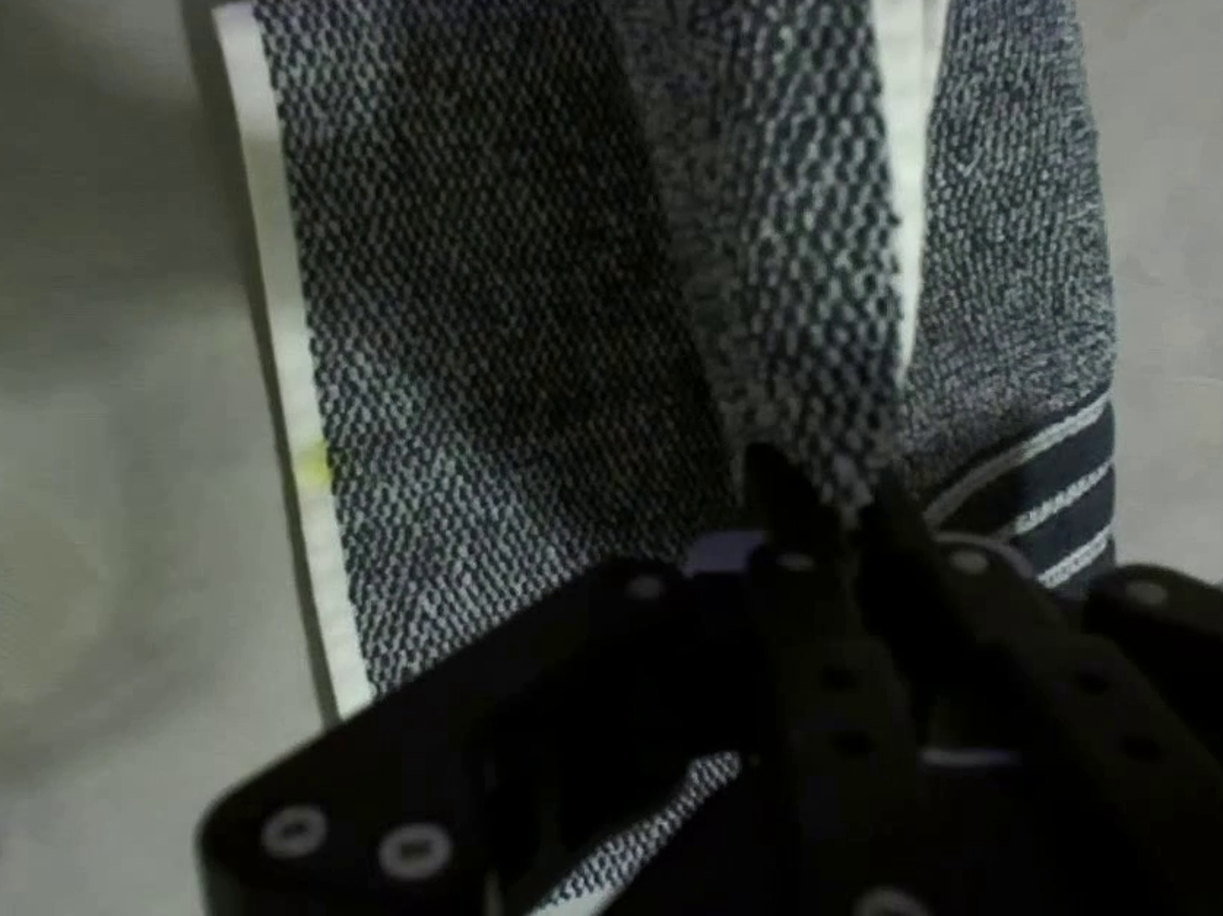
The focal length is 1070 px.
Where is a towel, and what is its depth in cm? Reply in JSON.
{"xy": [626, 263], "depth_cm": 26.4}
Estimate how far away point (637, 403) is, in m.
0.270
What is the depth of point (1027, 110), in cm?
29.3
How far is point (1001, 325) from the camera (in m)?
0.297
